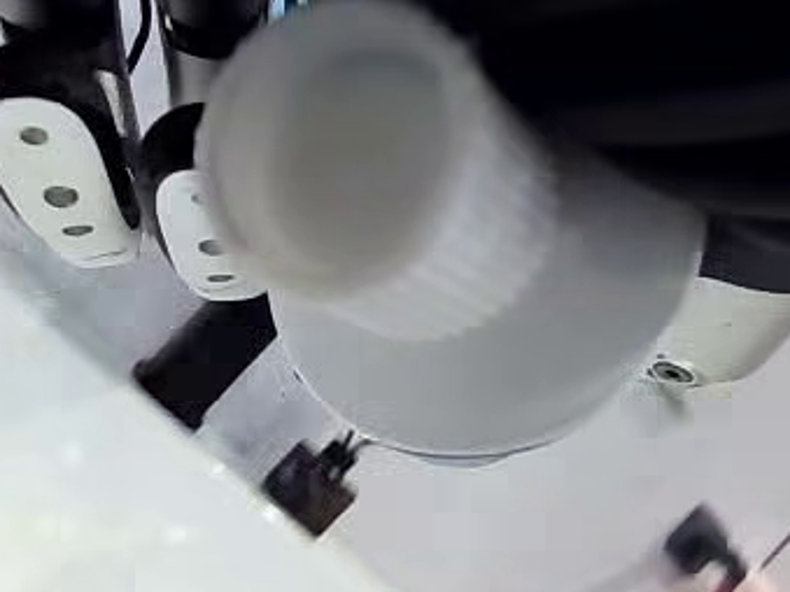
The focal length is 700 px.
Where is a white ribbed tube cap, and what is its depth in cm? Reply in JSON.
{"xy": [376, 185], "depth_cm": 5.9}
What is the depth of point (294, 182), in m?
0.062
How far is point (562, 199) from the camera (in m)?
0.064
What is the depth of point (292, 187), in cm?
6.2
